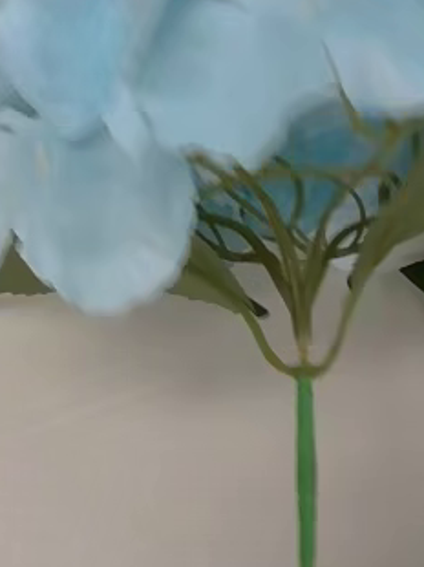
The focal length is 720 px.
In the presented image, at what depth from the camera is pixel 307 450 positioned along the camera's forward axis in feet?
0.791

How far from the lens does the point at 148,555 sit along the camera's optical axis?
0.797 feet

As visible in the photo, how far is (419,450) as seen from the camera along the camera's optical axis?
241 millimetres

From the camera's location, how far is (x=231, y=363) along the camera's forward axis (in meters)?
0.239

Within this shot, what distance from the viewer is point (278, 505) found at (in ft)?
0.795

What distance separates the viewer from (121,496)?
0.242m

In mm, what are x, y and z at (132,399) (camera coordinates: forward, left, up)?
(240, 26, -39)

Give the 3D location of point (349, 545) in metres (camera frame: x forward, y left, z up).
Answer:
(0.243, -0.049, -0.093)

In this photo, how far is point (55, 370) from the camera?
0.239 m

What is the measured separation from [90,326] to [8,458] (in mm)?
53

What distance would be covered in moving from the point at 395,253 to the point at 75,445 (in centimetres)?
12.5

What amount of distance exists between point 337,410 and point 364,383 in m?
0.013

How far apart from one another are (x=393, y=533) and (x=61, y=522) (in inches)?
4.56

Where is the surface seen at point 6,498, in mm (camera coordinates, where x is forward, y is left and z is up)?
(242, 70, -73)

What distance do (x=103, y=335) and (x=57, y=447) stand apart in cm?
4.1

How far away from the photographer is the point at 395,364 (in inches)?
9.43

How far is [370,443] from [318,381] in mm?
29

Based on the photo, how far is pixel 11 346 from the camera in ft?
0.783
